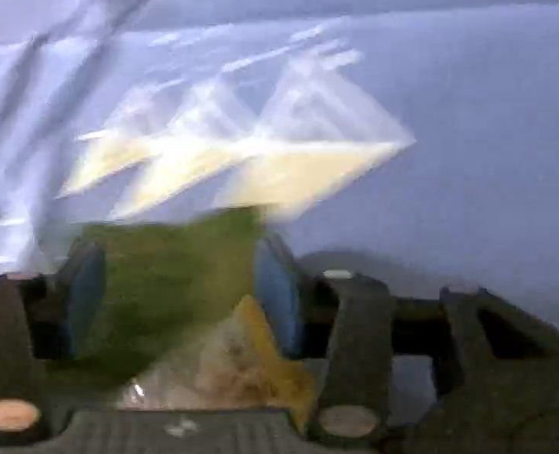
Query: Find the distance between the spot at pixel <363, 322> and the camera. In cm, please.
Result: 8.7 cm
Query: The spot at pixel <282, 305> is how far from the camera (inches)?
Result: 4.2 in
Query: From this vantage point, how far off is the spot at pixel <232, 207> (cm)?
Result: 19.2 cm
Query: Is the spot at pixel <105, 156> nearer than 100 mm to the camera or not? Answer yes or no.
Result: no
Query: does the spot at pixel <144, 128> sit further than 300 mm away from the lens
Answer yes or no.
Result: no
